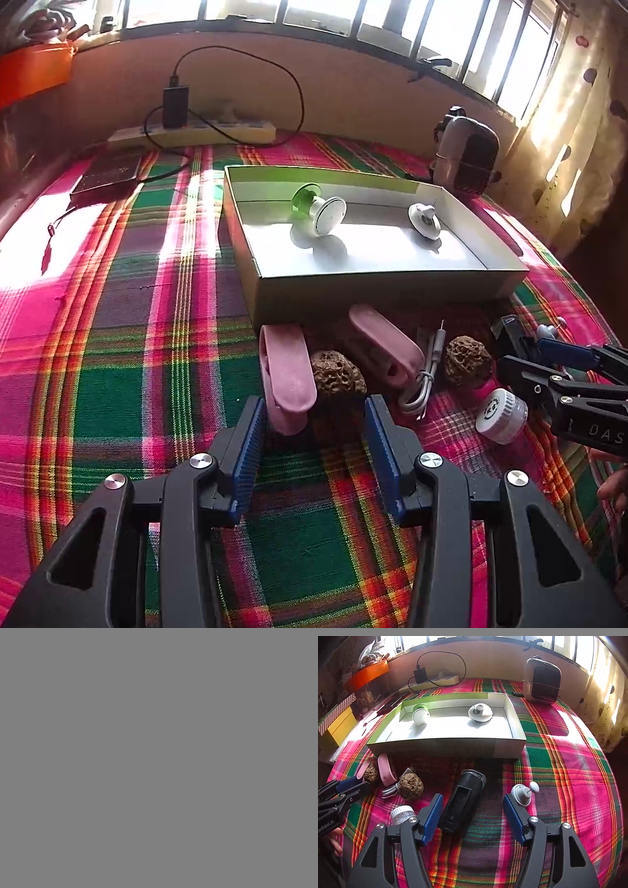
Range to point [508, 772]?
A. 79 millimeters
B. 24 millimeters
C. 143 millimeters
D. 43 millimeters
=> C
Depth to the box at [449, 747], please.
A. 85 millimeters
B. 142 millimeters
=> B
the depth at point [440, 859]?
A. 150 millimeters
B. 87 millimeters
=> B
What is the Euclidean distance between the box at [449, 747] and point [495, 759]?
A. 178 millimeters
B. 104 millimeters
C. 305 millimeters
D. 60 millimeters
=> D
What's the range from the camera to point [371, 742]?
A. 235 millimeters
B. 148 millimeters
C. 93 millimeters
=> B
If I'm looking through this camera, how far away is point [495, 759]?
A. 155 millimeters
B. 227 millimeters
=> A
